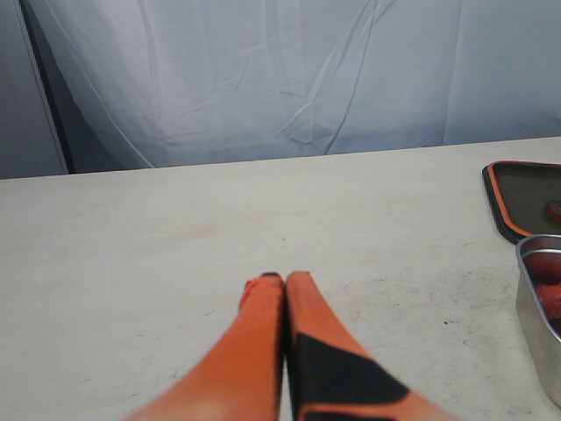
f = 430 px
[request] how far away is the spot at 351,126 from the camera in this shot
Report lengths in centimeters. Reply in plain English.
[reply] The estimated depth of the spot at 351,126 from the camera is 75.6 cm.
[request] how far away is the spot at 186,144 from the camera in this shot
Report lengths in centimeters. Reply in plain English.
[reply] The estimated depth of the spot at 186,144 from the camera is 72.4 cm.
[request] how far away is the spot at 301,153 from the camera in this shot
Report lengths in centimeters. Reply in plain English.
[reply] The estimated depth of the spot at 301,153 from the camera is 76.6 cm.
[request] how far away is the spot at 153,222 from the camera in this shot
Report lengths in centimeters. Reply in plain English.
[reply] The estimated depth of the spot at 153,222 from the camera is 53.3 cm.
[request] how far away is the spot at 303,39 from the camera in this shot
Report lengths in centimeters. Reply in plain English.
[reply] The estimated depth of the spot at 303,39 from the camera is 68.1 cm.
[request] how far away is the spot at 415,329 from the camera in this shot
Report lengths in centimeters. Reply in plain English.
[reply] The estimated depth of the spot at 415,329 from the camera is 36.8 cm.
